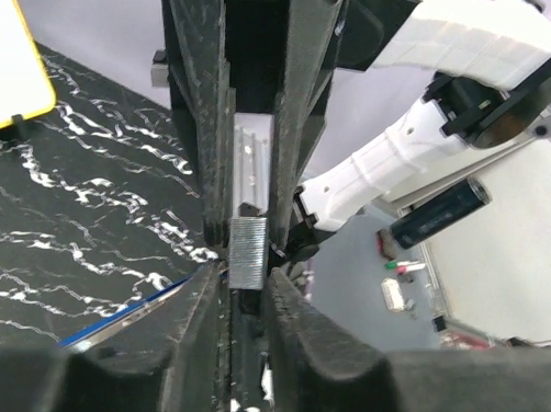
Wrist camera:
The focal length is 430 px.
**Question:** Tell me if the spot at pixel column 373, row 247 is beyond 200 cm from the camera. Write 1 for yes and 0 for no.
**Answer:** 0

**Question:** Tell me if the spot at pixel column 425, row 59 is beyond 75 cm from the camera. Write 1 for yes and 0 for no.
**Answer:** 0

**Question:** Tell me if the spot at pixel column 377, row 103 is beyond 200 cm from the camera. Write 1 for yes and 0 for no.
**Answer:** 0

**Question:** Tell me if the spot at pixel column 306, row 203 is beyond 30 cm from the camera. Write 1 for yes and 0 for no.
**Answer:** 1

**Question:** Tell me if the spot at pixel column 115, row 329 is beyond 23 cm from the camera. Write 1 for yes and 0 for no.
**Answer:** 1

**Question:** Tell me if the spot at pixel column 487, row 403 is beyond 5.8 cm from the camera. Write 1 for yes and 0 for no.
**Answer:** 0

